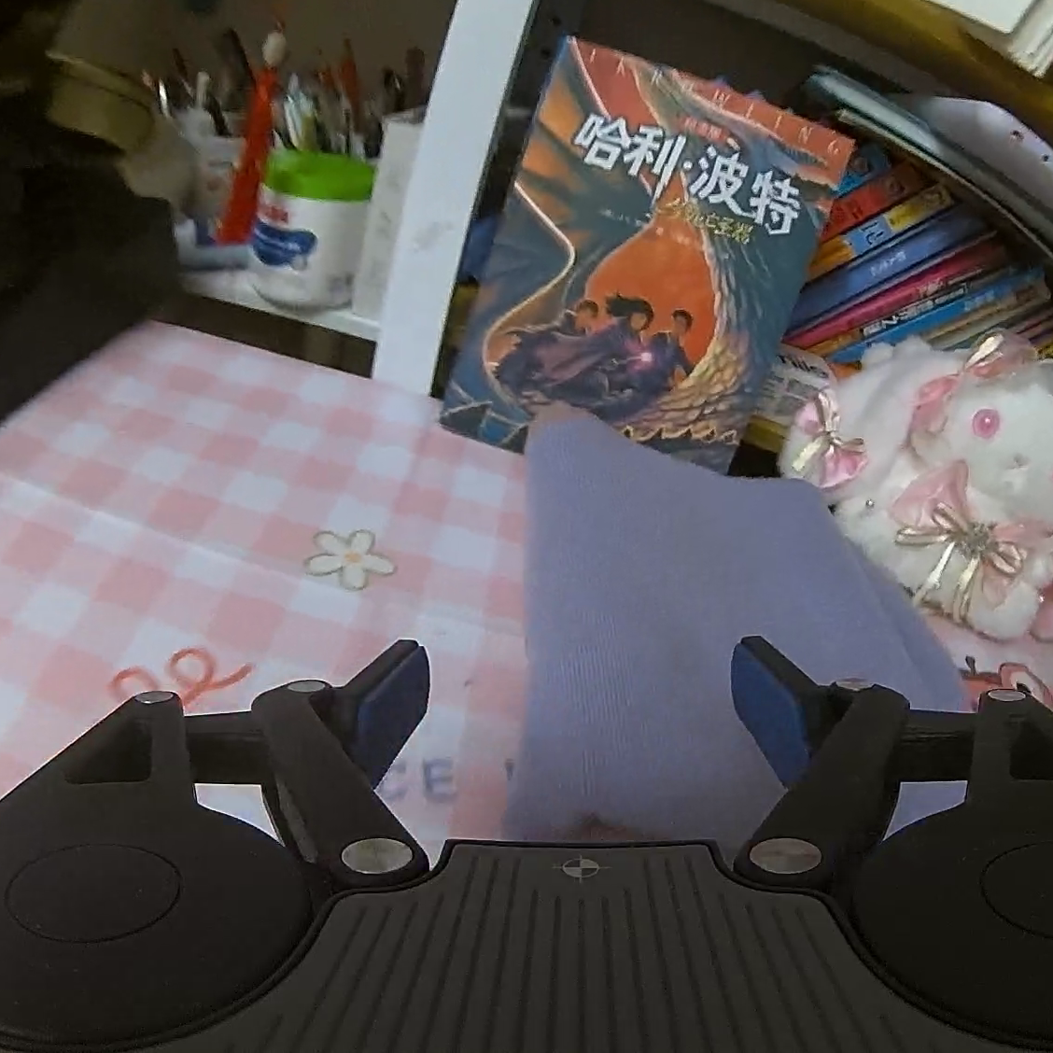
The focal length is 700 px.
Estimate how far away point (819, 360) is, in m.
0.466
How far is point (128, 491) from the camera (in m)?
0.272
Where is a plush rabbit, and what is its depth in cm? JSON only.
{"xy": [970, 484], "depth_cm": 36.8}
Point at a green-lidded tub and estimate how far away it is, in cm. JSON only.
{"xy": [314, 228], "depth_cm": 42.1}
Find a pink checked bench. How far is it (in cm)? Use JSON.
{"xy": [116, 494], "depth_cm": 26.6}
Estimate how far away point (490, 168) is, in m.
0.359
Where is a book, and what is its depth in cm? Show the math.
Position in the image: (645, 251)
Edge pixels: (498, 227), (787, 325)
Size in the image = √((787 − 498)² + (325 − 227)²) = 305 px
Actual size ≈ 16.2 cm
Distance = focal length × actual size / size in the image = 700 × 16.2 / 305 = 37.2 cm
